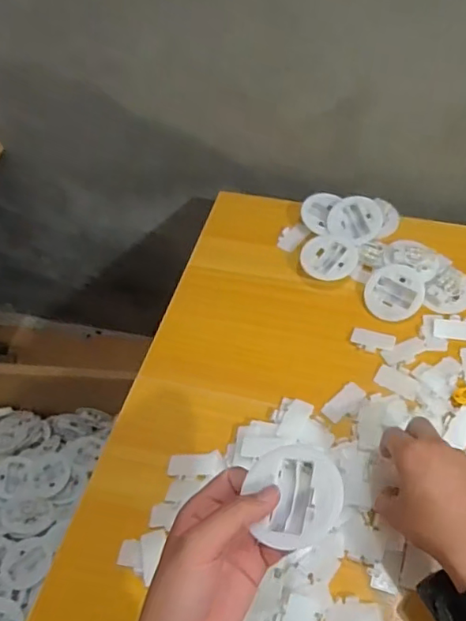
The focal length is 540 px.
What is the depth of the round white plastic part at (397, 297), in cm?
62.0
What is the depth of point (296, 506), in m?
0.349
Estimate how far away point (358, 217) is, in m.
0.656
